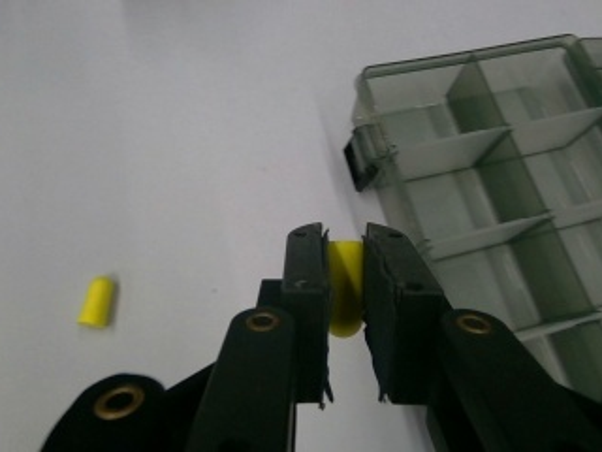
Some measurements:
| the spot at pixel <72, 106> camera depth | 0.243 meters. |
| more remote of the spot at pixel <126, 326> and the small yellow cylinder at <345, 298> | The spot at pixel <126, 326>. |
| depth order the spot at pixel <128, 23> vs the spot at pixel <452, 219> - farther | The spot at pixel <128, 23>. |
